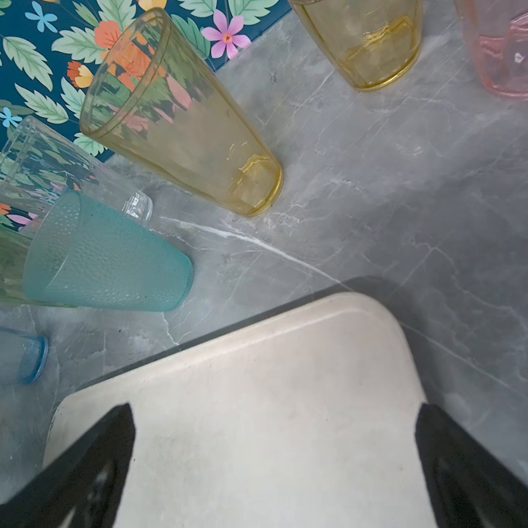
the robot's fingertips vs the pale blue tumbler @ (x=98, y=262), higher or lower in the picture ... lower
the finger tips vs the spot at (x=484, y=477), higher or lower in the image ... higher
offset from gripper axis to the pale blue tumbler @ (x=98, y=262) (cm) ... left: 12, down: 2
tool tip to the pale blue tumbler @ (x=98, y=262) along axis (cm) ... 13
